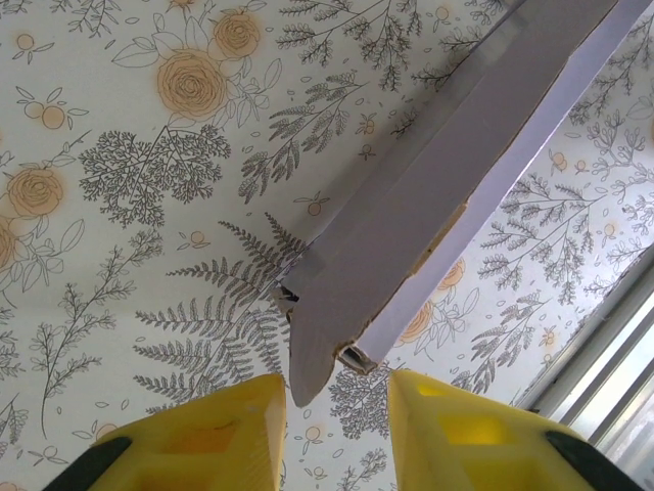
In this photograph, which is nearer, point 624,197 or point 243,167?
point 243,167

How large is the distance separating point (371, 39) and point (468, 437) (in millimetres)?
252

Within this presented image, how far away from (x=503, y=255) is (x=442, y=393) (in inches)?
8.98

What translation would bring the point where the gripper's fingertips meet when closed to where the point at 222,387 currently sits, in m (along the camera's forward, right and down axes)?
(0.150, -0.068, 0.052)

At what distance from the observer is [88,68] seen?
0.735ft

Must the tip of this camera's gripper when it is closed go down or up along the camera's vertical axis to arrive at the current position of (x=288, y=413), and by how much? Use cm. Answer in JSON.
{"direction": "down", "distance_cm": 7.2}

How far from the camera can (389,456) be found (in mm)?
268

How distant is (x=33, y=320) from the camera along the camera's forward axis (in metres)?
0.22

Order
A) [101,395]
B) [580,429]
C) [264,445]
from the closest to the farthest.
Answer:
[264,445] < [101,395] < [580,429]

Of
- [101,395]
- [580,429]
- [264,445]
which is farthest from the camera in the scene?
[580,429]

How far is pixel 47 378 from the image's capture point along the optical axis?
0.731 feet

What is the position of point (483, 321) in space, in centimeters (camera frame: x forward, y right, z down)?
(28.0, 10.8, 5.3)

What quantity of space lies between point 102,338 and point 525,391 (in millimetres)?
286

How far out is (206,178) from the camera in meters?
0.24

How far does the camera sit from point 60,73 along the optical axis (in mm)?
221

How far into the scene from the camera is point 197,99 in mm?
237

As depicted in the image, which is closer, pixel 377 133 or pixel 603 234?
pixel 377 133

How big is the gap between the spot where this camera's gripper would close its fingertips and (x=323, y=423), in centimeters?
18.3

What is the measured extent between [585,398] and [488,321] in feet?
0.34

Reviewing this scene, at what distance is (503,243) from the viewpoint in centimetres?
28.2

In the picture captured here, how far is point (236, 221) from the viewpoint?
0.798 feet

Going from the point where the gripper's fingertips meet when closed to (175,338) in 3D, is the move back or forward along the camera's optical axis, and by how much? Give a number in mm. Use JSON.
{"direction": "forward", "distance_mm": 143}

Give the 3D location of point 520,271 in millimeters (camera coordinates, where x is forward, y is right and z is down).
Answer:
(286, 137, 18)

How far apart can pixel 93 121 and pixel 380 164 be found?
0.17 meters

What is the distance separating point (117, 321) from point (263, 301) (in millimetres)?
85

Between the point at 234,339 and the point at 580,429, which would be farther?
the point at 580,429

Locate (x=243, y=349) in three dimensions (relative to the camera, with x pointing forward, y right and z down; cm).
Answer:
(24.6, -5.4, 6.4)
